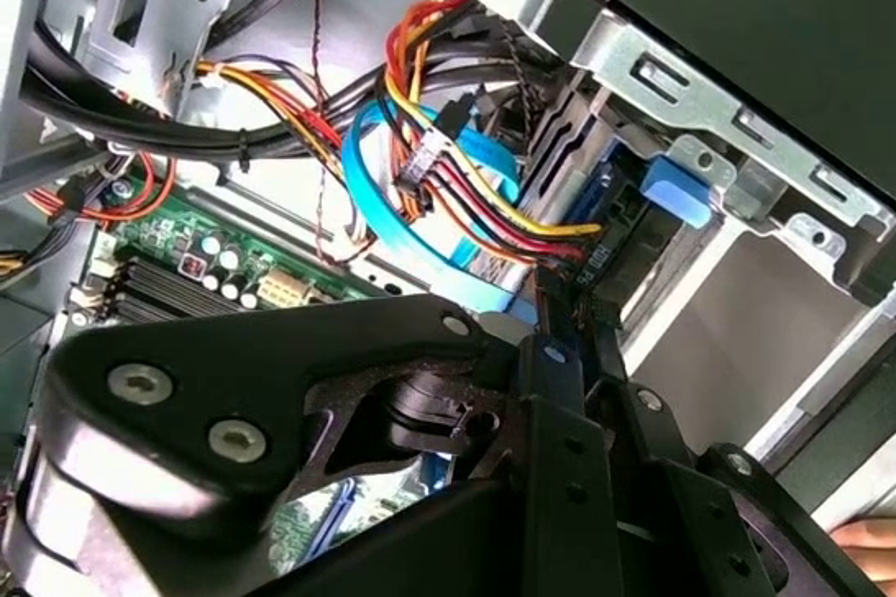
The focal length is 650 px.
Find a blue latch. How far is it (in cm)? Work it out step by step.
Location: (676, 189)
Opposite edges: (646, 170), (712, 214)
Size in the image = √((712 - 646)² + (214 - 170)²) = 79 px
Actual size ≈ 1.8 cm
Distance from the camera = focal length · actual size / size in the image = 650 · 1.8 / 79 = 14.8 cm
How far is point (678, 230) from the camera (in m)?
0.164
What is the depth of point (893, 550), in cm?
39.8
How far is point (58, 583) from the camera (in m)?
0.075
